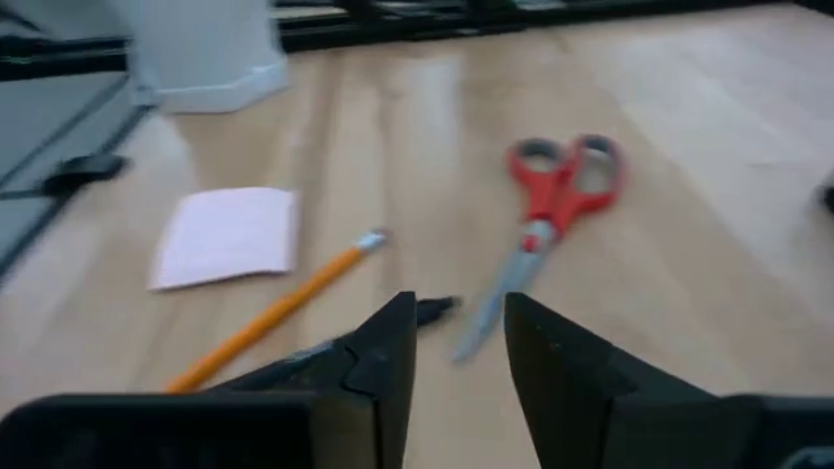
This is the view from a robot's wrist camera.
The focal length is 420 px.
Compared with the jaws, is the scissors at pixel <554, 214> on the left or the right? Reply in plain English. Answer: From what I can see, right.
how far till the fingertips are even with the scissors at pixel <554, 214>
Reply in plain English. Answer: Estimated 136 millimeters.
